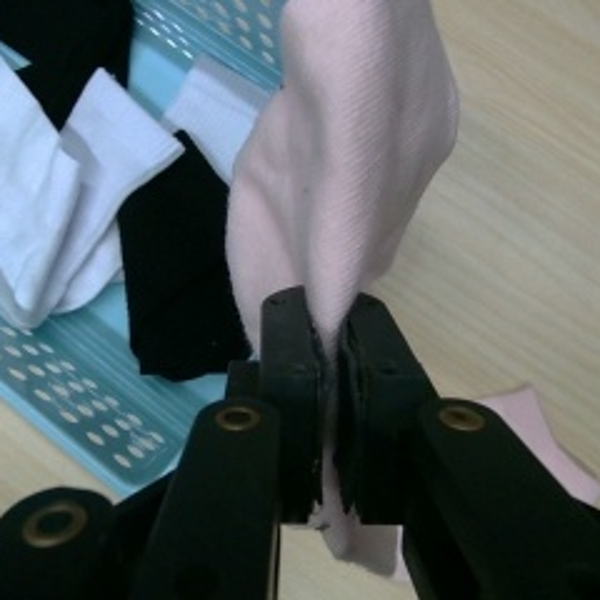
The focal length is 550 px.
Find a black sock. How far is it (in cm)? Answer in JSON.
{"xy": [186, 326], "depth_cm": 28.1}
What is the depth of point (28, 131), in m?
0.294
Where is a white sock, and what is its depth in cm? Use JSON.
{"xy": [218, 103], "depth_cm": 30.2}
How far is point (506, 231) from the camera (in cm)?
29.5
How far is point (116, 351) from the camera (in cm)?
30.1
